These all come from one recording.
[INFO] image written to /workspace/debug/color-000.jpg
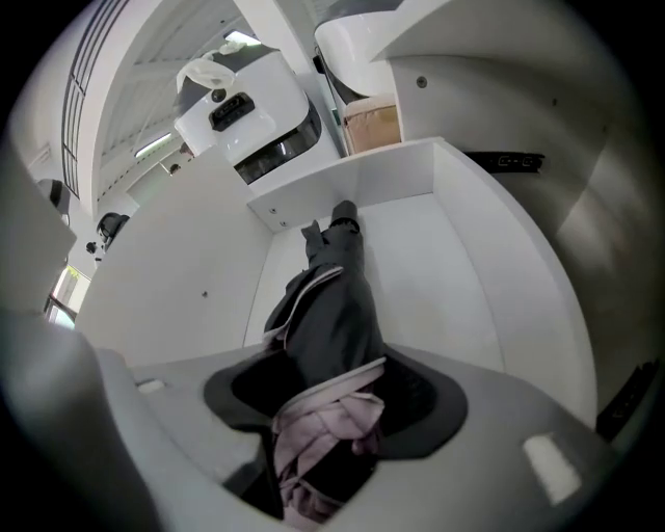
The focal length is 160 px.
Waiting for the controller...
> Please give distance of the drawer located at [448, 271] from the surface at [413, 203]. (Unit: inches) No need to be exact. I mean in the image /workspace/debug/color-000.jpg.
5 inches
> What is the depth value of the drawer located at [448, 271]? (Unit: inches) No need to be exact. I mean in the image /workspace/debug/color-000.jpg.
6 inches
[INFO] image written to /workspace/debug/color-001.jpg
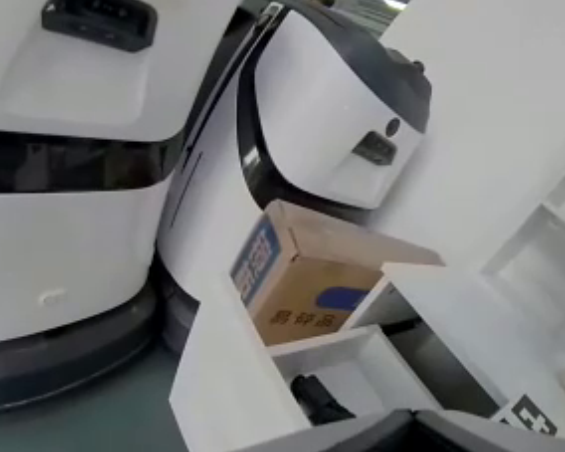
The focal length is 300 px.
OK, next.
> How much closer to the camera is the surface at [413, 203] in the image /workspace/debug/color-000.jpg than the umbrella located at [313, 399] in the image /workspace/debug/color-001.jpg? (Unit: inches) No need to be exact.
6 inches
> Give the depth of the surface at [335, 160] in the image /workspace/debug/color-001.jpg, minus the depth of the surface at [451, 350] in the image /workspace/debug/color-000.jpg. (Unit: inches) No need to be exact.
25 inches
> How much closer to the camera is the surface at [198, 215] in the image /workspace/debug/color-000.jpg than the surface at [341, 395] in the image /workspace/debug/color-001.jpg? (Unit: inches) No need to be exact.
11 inches
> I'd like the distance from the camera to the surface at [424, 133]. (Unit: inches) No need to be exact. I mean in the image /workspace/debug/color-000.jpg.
6 inches
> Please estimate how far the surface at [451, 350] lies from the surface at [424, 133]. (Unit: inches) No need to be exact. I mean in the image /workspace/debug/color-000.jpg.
10 inches
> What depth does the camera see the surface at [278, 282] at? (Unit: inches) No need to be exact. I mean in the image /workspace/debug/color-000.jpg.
9 inches
